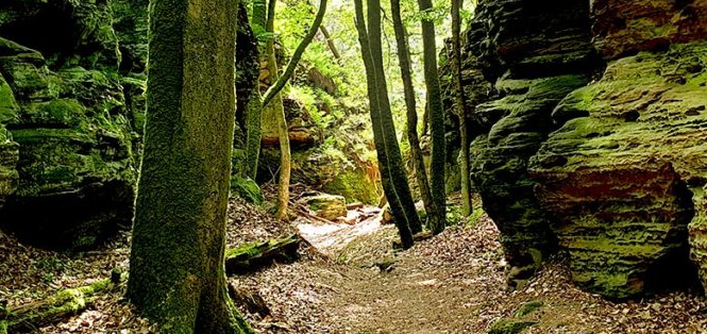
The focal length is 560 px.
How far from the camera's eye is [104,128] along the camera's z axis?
9326 millimetres

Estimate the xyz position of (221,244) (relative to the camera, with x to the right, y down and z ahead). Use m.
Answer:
(-1.62, 0.95, 7.01)

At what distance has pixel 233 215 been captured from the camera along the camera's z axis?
13.8 metres

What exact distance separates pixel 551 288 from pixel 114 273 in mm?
6252

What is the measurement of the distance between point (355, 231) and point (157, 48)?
16777 millimetres

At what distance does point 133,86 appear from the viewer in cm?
1179

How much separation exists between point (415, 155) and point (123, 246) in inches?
377

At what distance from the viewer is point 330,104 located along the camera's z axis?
1135 inches

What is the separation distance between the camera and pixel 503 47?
34.6 feet

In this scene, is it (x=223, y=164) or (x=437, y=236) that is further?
(x=437, y=236)

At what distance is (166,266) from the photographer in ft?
21.4

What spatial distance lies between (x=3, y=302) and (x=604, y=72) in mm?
8323

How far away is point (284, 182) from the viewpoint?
21.0m

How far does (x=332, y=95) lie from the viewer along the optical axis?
103 ft

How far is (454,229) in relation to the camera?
15.8 metres

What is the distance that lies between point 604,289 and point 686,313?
4.29ft

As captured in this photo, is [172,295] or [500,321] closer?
[172,295]

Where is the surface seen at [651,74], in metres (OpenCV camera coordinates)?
(4.12, -1.27, 7.54)

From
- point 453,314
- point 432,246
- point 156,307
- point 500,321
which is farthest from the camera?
point 432,246

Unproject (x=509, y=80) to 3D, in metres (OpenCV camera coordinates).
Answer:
(3.05, -1.69, 10.73)

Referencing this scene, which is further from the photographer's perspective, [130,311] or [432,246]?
[432,246]

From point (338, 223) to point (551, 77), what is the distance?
1615cm

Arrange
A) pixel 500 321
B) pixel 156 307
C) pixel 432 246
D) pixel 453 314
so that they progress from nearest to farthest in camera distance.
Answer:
pixel 156 307
pixel 500 321
pixel 453 314
pixel 432 246
